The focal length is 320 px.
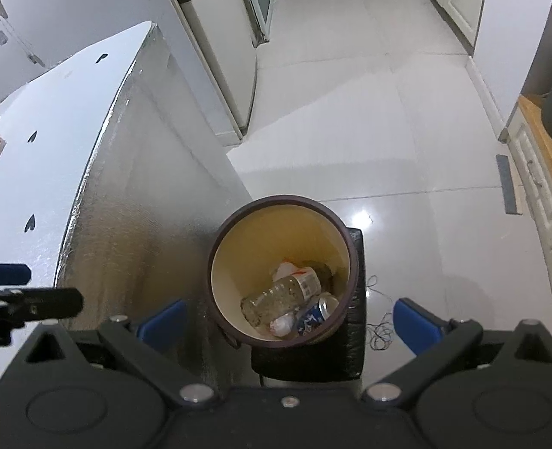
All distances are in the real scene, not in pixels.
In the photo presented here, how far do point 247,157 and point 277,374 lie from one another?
850 mm

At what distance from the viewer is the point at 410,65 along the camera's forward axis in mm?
1277

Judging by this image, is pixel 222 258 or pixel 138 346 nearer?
pixel 138 346

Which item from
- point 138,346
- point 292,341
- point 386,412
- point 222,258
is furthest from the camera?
point 222,258

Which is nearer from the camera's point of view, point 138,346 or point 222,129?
point 138,346

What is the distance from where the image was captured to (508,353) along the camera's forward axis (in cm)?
6.0

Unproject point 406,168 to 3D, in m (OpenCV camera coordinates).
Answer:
(0.465, -0.200, 1.067)

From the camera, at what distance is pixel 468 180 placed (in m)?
0.99

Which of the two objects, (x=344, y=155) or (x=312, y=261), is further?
(x=344, y=155)

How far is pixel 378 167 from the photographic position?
3.603ft

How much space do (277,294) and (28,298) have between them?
1.538 feet

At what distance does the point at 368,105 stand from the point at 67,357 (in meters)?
1.35

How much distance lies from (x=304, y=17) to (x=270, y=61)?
476mm

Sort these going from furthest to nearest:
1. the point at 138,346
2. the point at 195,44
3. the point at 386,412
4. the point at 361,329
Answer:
the point at 195,44 > the point at 361,329 > the point at 138,346 > the point at 386,412

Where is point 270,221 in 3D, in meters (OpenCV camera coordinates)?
(-0.010, -0.005, 0.576)

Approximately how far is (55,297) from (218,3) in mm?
1182

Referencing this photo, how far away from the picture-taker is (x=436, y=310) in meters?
0.85

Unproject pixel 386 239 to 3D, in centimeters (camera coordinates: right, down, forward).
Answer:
(35.6, 4.9, 98.6)

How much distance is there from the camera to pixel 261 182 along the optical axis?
3.904ft

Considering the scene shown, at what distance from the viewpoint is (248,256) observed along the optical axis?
2.010 feet

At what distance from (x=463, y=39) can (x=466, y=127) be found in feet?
2.12

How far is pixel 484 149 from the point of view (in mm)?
1015

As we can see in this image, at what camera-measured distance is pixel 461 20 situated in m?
1.15
